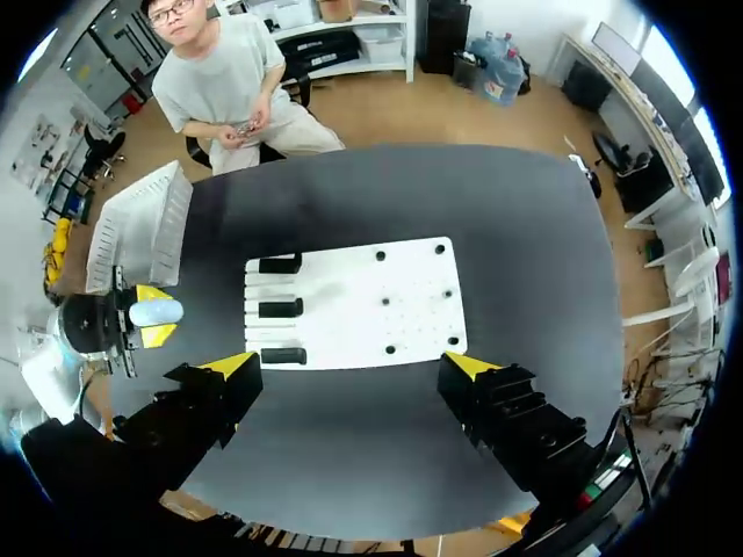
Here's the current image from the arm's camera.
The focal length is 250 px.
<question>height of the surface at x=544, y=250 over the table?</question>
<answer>It's 0.0cm up.</answer>
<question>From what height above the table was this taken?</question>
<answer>The camera is at 31.7cm.</answer>
